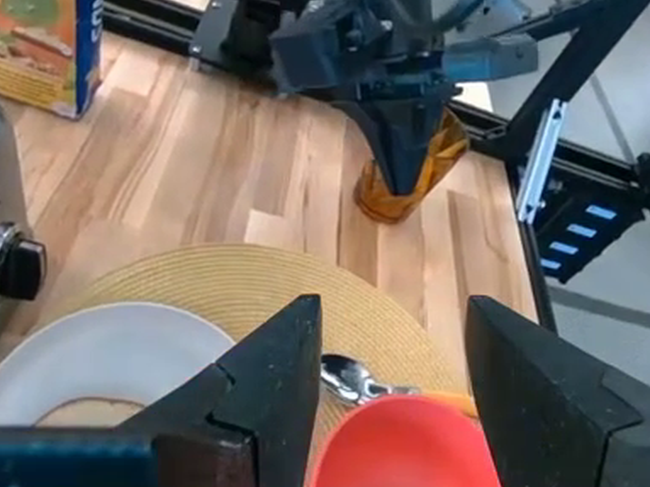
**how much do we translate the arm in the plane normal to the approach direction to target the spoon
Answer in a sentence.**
You'd go 1.2 centimeters left and 20.9 centimeters down.

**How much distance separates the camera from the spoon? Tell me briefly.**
Approximately 43.3 centimeters.

